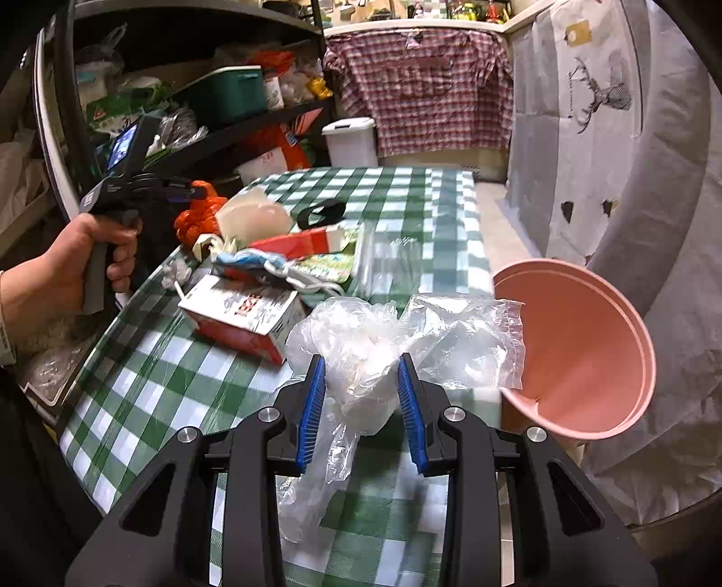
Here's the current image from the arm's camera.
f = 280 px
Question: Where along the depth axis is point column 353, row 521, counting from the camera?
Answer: Around 4.8 in.

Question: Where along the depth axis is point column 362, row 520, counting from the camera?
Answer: Around 4.8 in.

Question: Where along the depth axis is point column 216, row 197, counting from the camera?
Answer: Around 14.2 in.

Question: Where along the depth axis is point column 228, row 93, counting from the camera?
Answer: Around 19.2 in.

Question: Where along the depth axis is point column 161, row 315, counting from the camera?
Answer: Around 10.8 in.

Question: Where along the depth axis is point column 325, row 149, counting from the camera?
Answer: Around 46.5 in.

